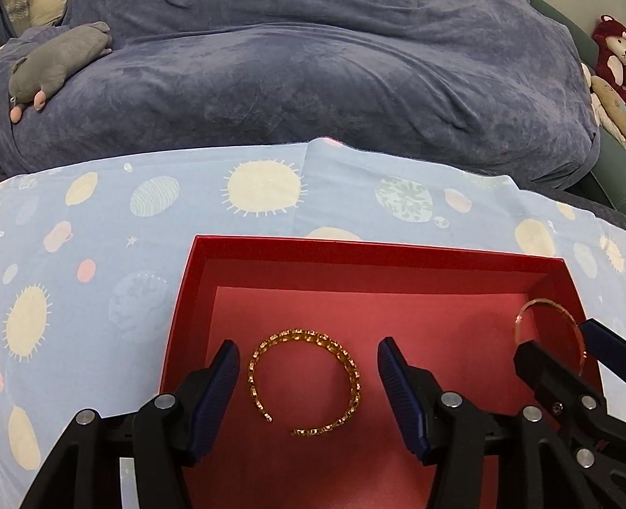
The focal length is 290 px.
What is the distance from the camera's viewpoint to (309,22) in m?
0.721

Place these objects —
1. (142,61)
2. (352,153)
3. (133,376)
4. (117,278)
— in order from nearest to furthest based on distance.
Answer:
(133,376) < (117,278) < (352,153) < (142,61)

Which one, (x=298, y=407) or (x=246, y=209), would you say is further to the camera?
(x=246, y=209)

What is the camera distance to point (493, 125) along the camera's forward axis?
2.009ft

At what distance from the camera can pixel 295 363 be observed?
0.494 feet

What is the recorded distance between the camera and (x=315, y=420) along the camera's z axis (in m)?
0.134

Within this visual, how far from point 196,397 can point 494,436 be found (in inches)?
3.56

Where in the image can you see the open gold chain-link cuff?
(305, 382)

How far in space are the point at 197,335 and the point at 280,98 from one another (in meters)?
0.582

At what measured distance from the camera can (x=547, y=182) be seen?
742 millimetres

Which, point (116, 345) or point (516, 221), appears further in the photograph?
point (516, 221)

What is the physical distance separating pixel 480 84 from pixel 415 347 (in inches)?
31.28

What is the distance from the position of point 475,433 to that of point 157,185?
0.269 meters

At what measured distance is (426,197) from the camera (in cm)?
23.8

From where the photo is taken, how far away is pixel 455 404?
69 millimetres

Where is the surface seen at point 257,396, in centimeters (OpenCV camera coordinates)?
(-2.9, 7.3, 13.7)

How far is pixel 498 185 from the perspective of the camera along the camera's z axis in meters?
0.257

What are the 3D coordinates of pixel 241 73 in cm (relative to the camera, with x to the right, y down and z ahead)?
(-15.4, -40.1, 54.2)

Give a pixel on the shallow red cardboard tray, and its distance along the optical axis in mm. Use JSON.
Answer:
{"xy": [373, 255], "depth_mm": 150}
